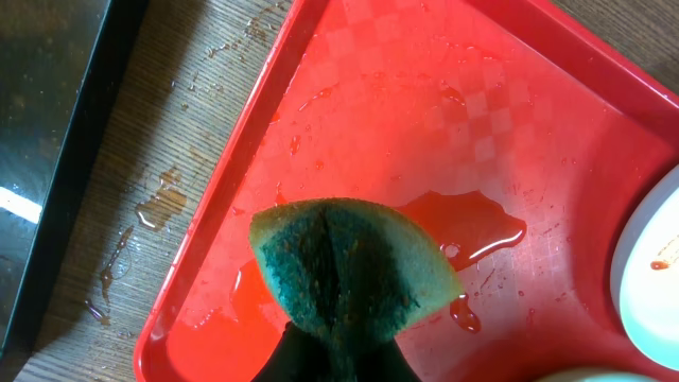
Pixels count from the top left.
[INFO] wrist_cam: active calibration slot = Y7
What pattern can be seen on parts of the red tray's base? A checkered pattern
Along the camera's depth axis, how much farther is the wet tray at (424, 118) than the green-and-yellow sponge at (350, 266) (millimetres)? 118mm.
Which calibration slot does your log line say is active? Y7
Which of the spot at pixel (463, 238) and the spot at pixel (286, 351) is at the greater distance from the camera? The spot at pixel (463, 238).
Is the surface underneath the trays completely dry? No
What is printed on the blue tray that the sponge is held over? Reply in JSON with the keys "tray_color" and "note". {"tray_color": "red", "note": "The tray under the sponge is red, not blue, and no printed text is visible on it."}
